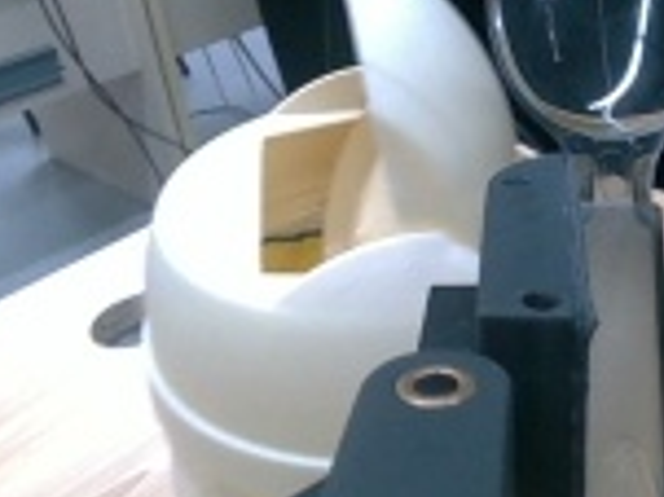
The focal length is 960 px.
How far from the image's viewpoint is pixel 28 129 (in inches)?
87.04

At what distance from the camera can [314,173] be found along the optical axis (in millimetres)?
277

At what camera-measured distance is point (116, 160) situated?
6.024ft

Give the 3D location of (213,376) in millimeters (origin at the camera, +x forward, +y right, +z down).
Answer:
(216, -24, 27)

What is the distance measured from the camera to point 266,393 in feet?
0.685

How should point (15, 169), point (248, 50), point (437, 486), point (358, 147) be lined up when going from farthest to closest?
1. point (15, 169)
2. point (248, 50)
3. point (358, 147)
4. point (437, 486)

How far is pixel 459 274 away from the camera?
0.197 m

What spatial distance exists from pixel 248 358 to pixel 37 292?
14.71 inches

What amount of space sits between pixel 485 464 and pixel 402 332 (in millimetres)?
136

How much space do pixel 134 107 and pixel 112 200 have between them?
0.853 feet

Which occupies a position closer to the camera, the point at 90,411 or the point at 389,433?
the point at 389,433

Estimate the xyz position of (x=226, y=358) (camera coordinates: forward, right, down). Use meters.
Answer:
(0.212, -0.021, 0.023)

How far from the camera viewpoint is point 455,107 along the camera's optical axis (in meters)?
0.195

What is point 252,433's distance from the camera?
214 mm

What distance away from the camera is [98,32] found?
154.6cm

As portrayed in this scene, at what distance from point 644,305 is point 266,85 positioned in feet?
6.033

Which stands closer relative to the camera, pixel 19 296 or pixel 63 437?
pixel 63 437
